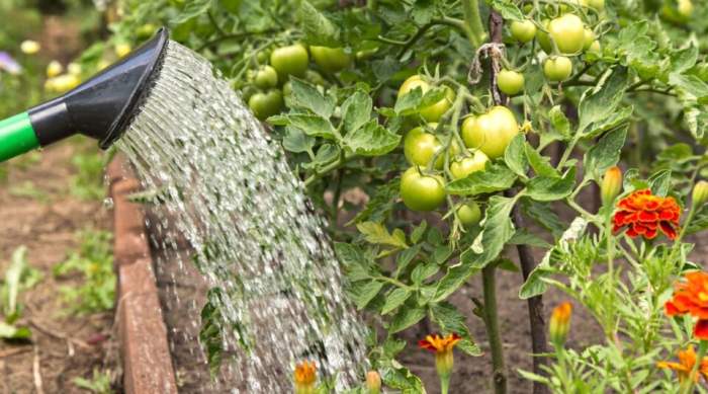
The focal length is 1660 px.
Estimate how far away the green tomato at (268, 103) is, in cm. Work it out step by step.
Opposite edges: (247, 103), (284, 103)
Physical size: about 4.1 cm
Apparent size = 284 - 247 = 37 px
Depth = focal length * physical size / apparent size = 1660 * 4.1 / 37 = 183.9 cm
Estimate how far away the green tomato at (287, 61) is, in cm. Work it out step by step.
Opposite edges: (269, 64), (309, 55)
Physical size: about 4.5 cm
Apparent size = sqrt((309 - 269)^2 + (64 - 55)^2) = 41 px
Depth = focal length * physical size / apparent size = 1660 * 4.5 / 41 = 182.2 cm
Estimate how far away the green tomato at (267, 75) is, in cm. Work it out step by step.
Opposite edges: (252, 77), (278, 77)
Physical size: about 2.9 cm
Apparent size = 278 - 252 = 26 px
Depth = focal length * physical size / apparent size = 1660 * 2.9 / 26 = 185.2 cm
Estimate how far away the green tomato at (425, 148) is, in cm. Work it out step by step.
Opposite edges: (427, 125), (427, 167)
Physical size: about 4.0 cm
Apparent size = 167 - 125 = 42 px
Depth = focal length * physical size / apparent size = 1660 * 4.0 / 42 = 158.1 cm
